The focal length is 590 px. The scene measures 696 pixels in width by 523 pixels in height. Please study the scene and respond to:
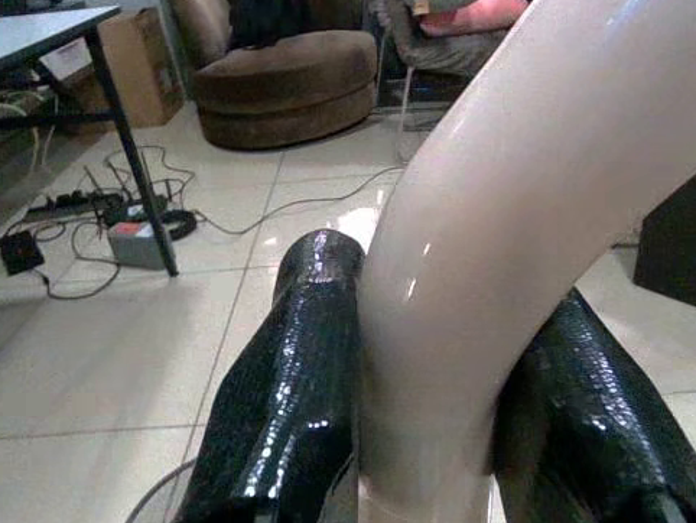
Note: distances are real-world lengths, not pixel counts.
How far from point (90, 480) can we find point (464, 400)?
1.060 meters

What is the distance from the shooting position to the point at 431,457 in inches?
2.97

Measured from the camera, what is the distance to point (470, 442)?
0.244 feet

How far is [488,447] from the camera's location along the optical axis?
0.077 metres

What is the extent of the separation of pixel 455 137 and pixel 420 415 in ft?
0.109

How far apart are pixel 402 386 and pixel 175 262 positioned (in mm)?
1436

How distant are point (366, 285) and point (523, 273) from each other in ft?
0.069

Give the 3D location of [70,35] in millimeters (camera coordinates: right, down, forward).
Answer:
(-480, -391, 1005)

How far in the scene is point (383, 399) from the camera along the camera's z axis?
0.073 metres

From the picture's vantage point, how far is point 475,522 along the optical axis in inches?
3.48

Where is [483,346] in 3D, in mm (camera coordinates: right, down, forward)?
(15, 9, 65)

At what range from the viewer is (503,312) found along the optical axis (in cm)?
6.3

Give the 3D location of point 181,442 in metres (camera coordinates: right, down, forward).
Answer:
(-0.280, 0.305, 1.017)

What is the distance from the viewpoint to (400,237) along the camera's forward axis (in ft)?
0.230

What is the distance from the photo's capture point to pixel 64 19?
109.8cm

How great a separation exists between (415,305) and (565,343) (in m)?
0.017

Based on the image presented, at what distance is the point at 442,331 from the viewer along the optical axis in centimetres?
6.4
